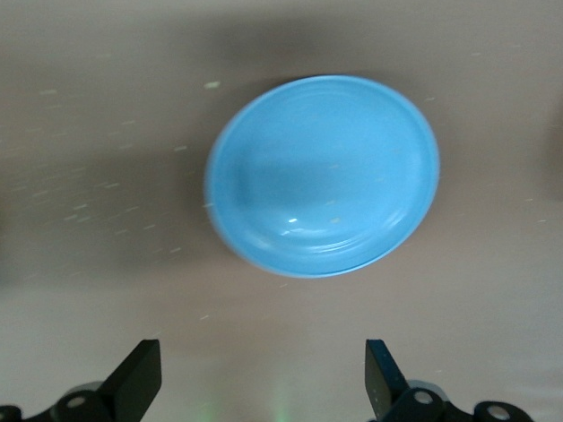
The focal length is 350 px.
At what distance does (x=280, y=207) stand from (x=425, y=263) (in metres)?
0.189

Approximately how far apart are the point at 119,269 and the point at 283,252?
177mm

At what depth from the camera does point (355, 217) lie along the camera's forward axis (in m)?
0.345

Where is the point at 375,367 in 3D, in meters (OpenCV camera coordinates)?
(0.036, 0.060, 0.130)

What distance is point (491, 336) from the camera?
48.1cm

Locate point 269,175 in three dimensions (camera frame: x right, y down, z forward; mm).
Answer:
(-11, -32, 315)

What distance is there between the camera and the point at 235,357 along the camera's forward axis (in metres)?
0.471

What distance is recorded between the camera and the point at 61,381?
1.561ft

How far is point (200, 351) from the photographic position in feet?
1.504

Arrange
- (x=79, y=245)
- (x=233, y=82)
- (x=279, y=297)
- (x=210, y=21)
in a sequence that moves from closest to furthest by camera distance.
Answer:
(x=210, y=21) → (x=233, y=82) → (x=79, y=245) → (x=279, y=297)

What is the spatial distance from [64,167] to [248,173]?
0.528 ft

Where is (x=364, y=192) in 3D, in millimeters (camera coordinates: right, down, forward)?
(79, -18, 330)

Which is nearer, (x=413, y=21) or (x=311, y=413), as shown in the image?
(x=413, y=21)

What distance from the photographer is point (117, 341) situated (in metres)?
0.438

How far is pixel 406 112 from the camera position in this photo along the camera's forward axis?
27.8 cm

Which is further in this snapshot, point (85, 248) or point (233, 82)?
point (85, 248)

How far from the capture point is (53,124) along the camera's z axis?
285 mm

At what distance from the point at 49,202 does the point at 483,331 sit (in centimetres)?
54.6

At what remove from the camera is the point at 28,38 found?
25.1 centimetres

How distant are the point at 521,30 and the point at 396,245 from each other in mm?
204

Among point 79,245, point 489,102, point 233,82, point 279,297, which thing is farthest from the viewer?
point 279,297

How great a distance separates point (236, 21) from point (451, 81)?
178 mm

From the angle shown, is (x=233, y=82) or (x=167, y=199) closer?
(x=233, y=82)
